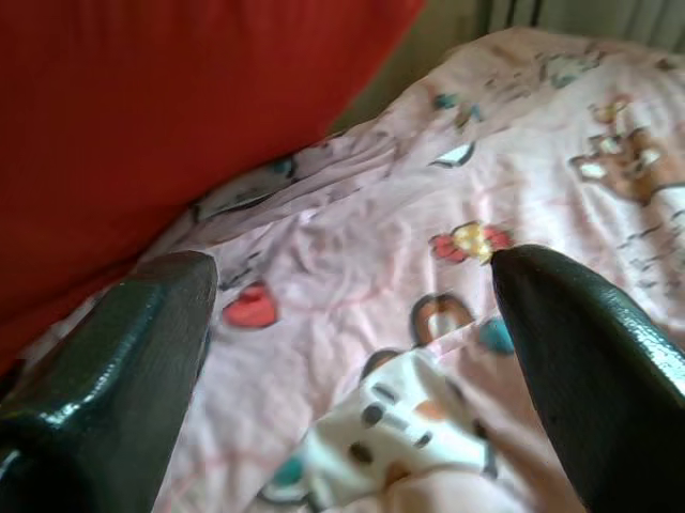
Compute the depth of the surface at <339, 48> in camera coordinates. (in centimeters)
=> 50.8
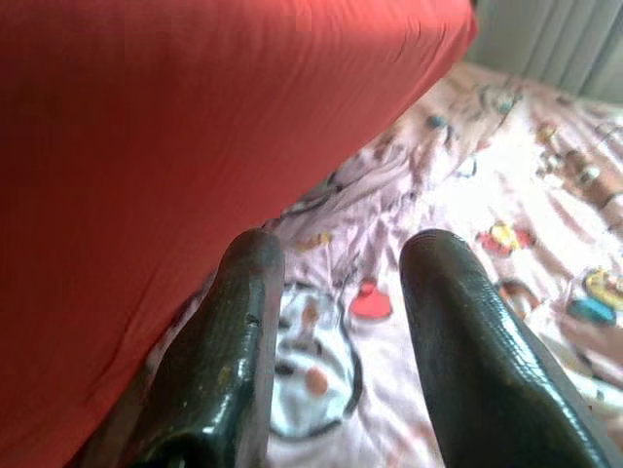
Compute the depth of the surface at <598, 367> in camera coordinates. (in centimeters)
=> 43.8
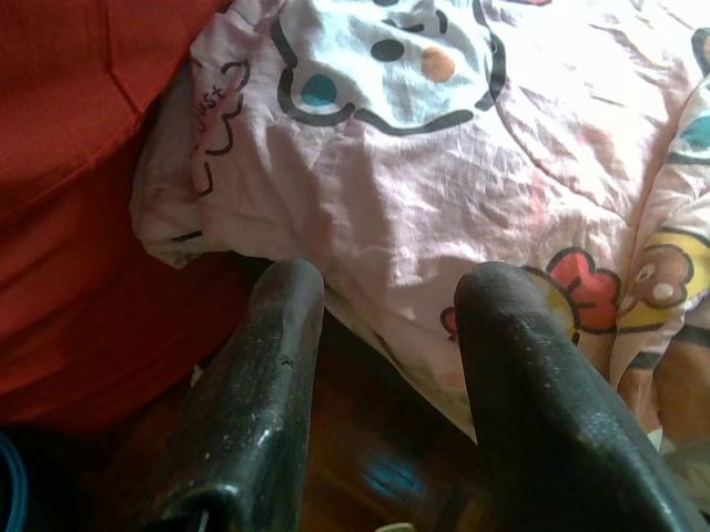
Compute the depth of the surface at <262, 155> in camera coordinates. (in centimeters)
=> 31.6
